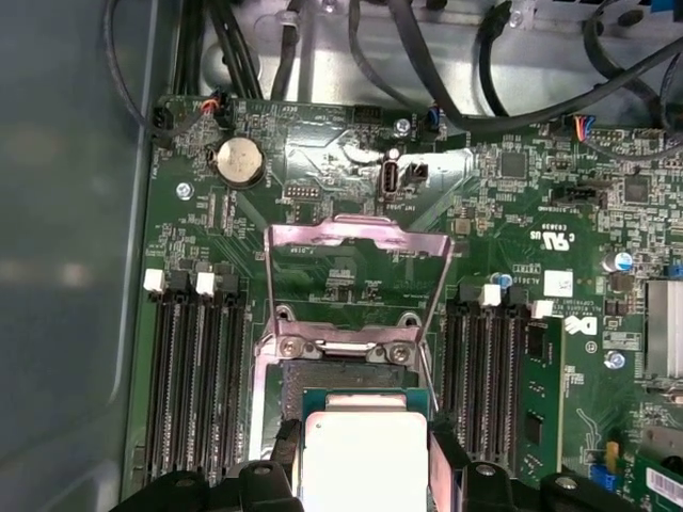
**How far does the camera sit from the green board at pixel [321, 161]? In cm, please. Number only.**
19.0

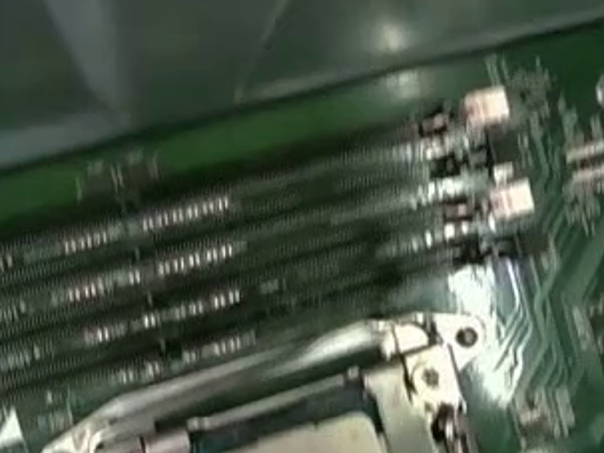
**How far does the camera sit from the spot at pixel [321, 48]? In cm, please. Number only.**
13.9

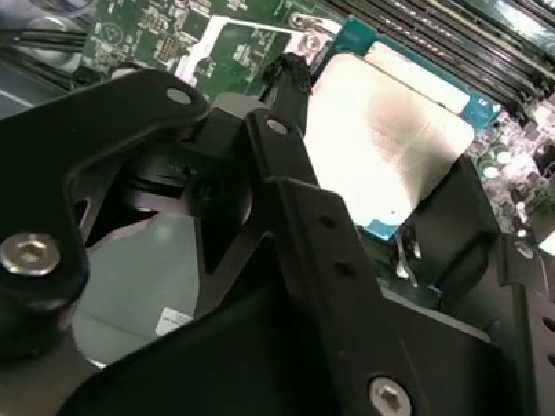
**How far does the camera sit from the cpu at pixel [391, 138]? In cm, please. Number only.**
14.2

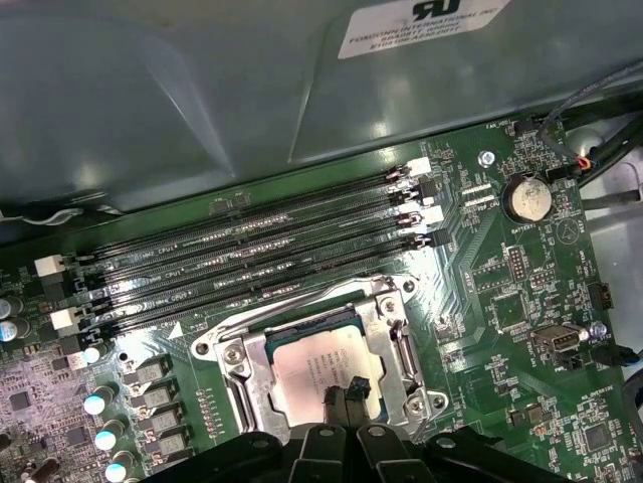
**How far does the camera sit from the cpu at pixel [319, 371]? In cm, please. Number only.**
16.9

